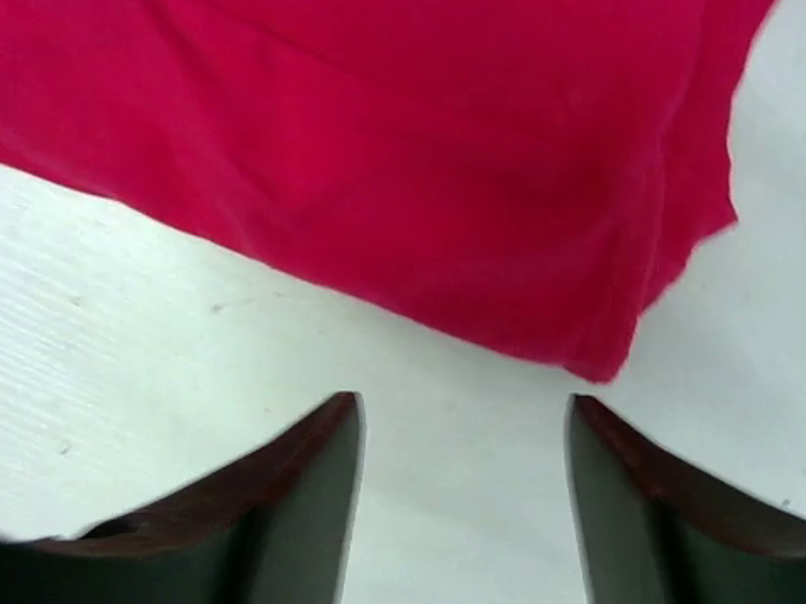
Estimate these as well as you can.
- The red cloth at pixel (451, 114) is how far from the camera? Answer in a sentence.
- The depth at the red cloth is 162 mm.
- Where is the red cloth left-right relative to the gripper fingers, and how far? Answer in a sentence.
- The lateral shift required before the jaws line up with the red cloth is 3 mm to the left.
